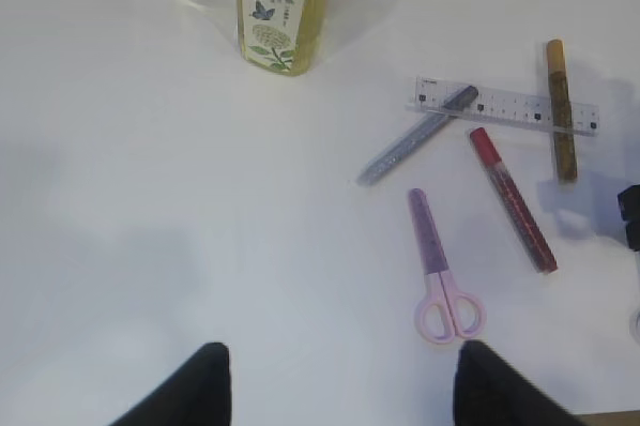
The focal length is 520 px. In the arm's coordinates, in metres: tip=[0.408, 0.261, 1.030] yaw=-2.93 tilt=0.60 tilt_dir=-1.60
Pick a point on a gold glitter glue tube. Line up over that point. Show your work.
Gold glitter glue tube: at (560, 106)
Where the gripper would land: (277, 360)
Gap right in the picture ≈ 0.231 m
Gap up in the picture ≈ 0.211 m
Picture right, in the arm's axes = (cos(yaw), sin(yaw)) = (cos(-2.93), sin(-2.93)) = (-0.978, -0.210)
Picture up, in the arm's axes = (-sin(yaw), cos(yaw)) = (0.210, -0.978)
Move = gap right × picture right + gap up × picture up = 0.231 × (-0.978, -0.210) + 0.211 × (0.210, -0.978) = (-0.182, -0.255) m
Target = tip + move = (0.408, 0.261) + (-0.182, -0.255) = (0.226, 0.006) m
Distance to move = √((-0.182)² + (-0.255)²) = 0.313 m
Lined up before the move (within 0.02 m)? 0.313 ≥ 0.02, so no
